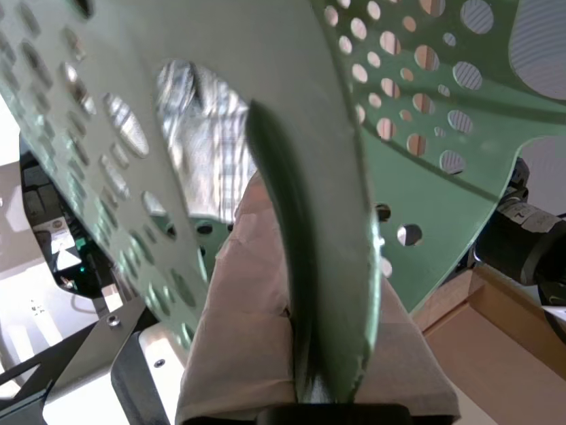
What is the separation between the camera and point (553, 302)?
44.8 cm

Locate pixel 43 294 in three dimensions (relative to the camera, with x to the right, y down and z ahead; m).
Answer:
(-0.395, 0.135, 0.698)

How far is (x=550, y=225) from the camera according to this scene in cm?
45.0

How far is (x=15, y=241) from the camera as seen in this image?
639 millimetres

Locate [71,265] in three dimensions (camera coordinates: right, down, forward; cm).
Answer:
(-35.7, 9.0, 71.8)

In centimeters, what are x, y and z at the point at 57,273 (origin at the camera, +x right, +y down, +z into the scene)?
(-37.4, 10.1, 70.4)

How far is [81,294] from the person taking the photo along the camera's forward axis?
2.428ft

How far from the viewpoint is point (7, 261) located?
0.64 meters

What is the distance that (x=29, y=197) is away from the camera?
2.075 ft

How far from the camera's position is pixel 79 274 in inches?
28.76

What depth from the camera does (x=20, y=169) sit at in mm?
606

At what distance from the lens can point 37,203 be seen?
0.64 metres
